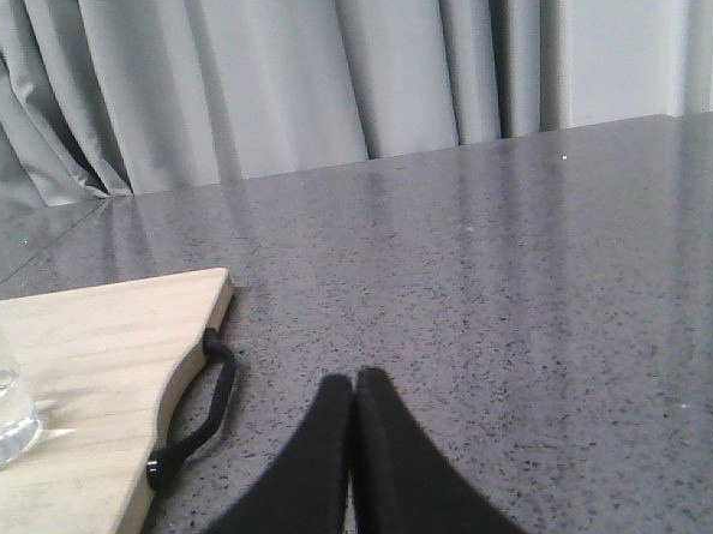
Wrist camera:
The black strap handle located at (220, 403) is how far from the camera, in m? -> about 0.273 m
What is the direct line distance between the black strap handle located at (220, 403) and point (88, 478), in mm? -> about 62 mm
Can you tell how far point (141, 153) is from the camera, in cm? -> about 69.6 cm
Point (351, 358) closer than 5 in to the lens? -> no
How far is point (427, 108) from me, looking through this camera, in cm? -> about 68.7 cm
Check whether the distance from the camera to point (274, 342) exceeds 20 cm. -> yes
